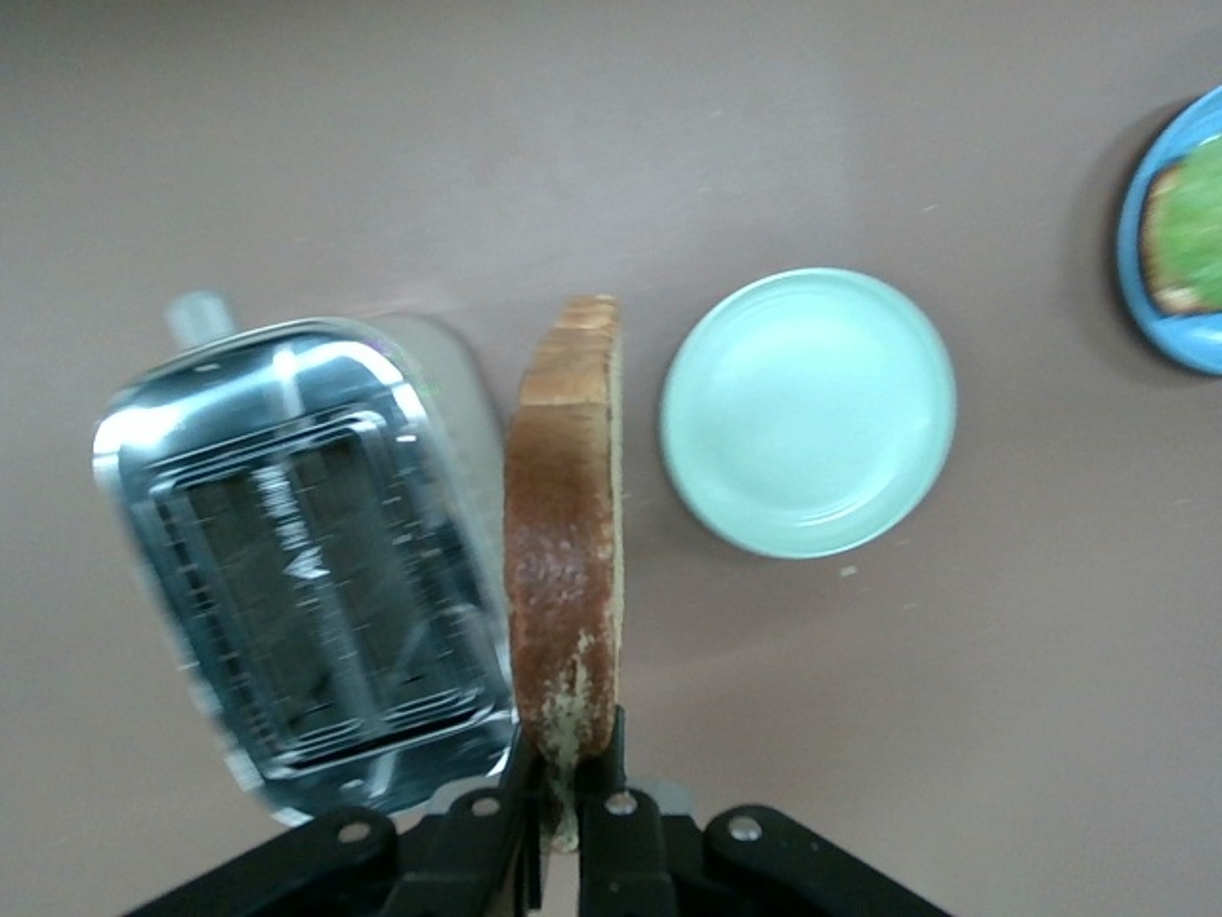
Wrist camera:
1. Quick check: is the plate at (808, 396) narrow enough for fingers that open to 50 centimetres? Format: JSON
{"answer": true}
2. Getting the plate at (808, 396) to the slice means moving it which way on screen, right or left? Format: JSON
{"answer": "left"}
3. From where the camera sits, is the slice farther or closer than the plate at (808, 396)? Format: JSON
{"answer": "closer"}
